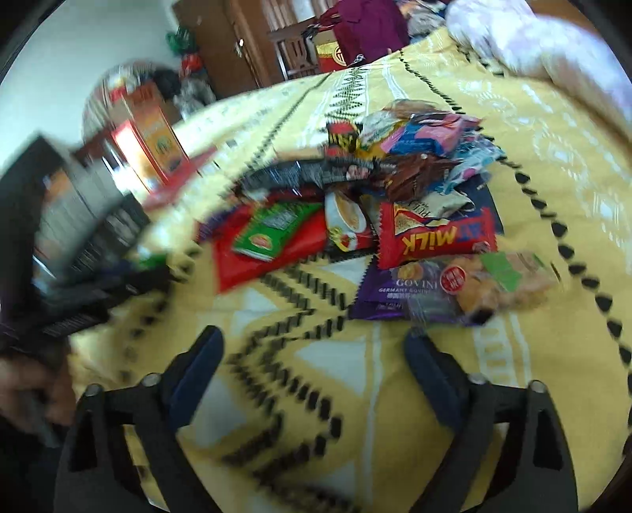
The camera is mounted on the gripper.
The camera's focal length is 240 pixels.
Between point x=300, y=298 and point x=193, y=202, the greater distance from the camera belongs to point x=193, y=202.
The distance of point x=314, y=384 from point x=300, y=298 is about 2.3 in.
Looking at point x=249, y=130 and point x=207, y=351, what sits nearer the lens is point x=207, y=351.
Depth comparison of point x=314, y=384 and point x=187, y=109: the farther is point x=187, y=109.
Going straight from point x=249, y=130 to point x=207, y=351 covers 19.6 in.
